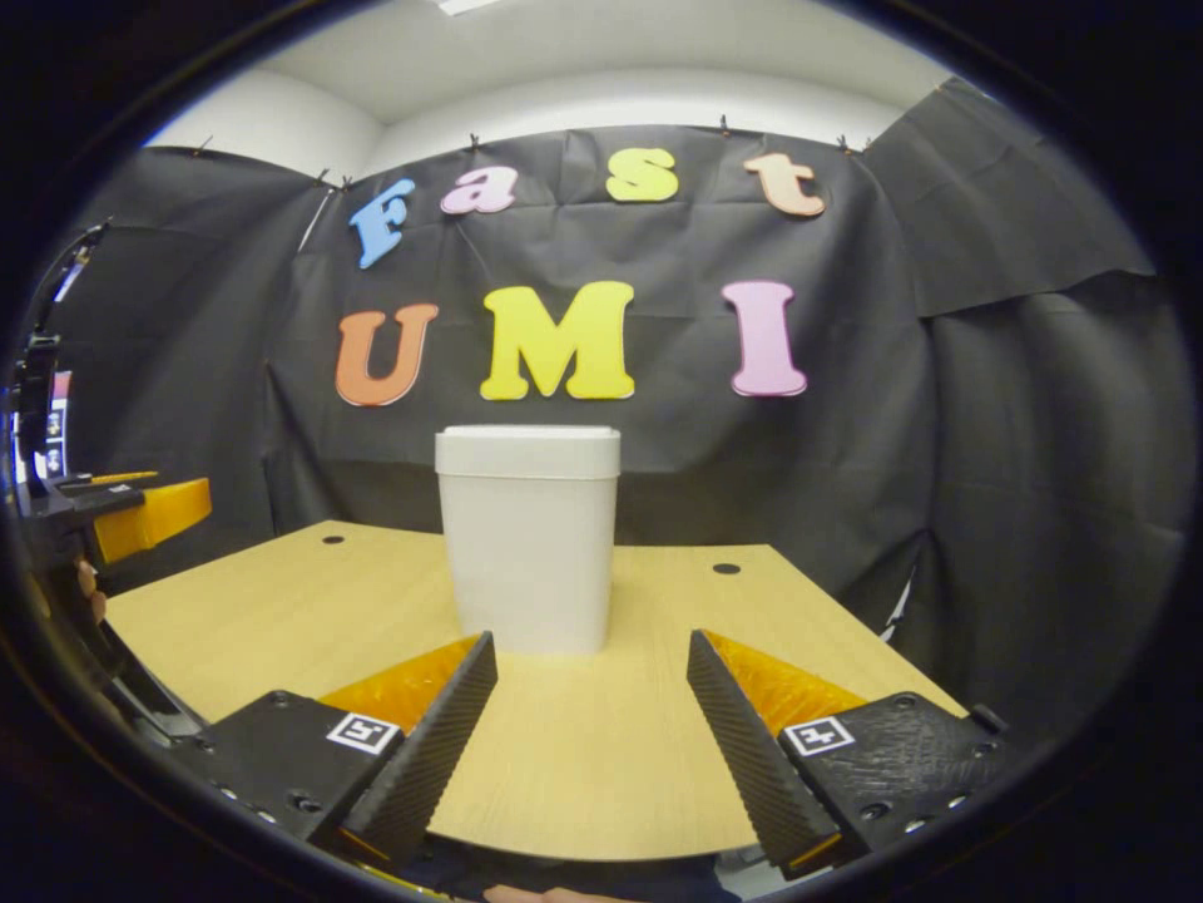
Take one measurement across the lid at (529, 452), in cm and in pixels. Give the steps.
Physical size ≈ 19.4 cm
Edges: (436, 452), (618, 452)
Apparent size = 618 − 436 = 182 px
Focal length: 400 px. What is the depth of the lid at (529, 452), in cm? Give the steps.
Distance = focal length × physical size ÷ apparent size = 400 × 19.4 ÷ 182 = 42.6 cm
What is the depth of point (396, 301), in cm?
89.7
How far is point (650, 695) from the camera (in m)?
0.368
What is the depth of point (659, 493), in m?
0.859
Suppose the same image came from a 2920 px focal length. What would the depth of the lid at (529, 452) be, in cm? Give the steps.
Distance = focal length × physical size ÷ apparent size = 2920 × 19.4 ÷ 182 = 311.3 cm
